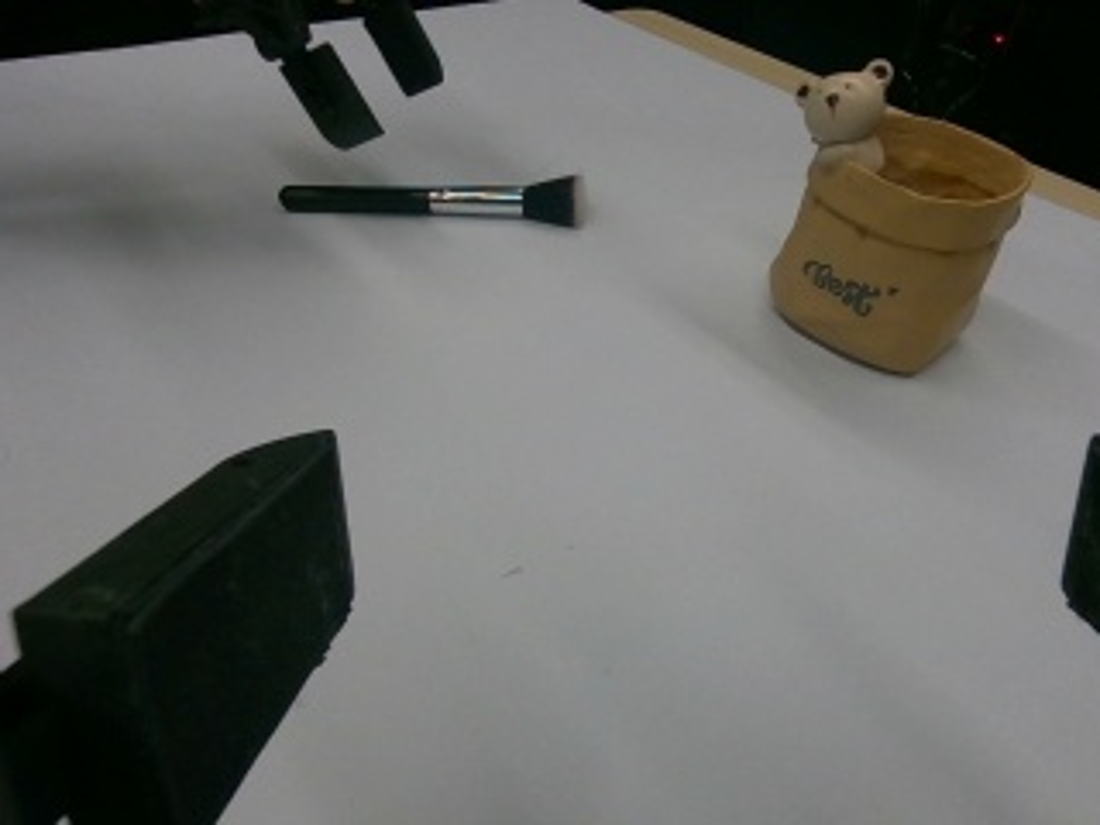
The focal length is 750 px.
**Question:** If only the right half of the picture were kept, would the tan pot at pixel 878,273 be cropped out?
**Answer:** no

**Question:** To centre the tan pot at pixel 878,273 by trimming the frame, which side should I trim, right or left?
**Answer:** left

